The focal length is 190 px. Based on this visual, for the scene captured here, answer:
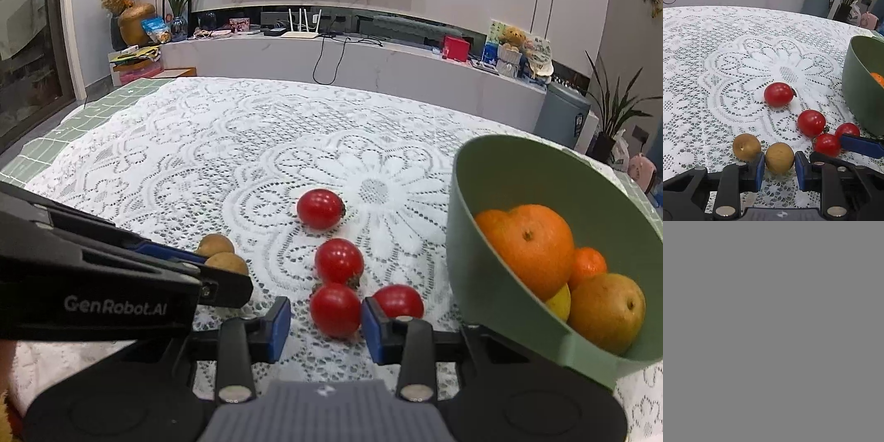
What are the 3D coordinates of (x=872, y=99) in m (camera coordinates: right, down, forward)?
(0.116, -0.013, 0.201)

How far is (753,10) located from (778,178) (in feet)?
1.41

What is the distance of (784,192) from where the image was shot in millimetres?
169

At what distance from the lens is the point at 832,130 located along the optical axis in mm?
236

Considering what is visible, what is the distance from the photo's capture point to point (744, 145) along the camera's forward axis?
6.72 inches

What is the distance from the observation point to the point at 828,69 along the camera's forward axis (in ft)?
1.08

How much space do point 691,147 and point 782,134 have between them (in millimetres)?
100

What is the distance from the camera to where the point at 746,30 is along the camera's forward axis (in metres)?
0.36

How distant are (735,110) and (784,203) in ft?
0.38

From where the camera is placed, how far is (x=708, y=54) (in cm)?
28.0

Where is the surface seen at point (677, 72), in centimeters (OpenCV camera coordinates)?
(-13.5, -5.3, 23.8)

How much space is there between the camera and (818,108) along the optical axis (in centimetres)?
25.8

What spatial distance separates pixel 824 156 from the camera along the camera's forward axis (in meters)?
0.13

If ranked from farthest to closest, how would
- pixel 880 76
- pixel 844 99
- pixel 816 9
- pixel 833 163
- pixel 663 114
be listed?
pixel 816 9, pixel 880 76, pixel 844 99, pixel 663 114, pixel 833 163

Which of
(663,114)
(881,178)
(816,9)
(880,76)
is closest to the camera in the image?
(881,178)

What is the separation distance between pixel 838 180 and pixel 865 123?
17.6 centimetres

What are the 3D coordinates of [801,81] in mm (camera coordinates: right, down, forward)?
(42, -44, 286)

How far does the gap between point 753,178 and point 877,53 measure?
324mm

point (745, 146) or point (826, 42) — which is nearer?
point (745, 146)

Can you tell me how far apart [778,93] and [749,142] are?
0.254ft

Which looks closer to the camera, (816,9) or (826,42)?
(826,42)

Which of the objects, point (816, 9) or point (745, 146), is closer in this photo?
point (745, 146)

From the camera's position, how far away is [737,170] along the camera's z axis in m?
0.10
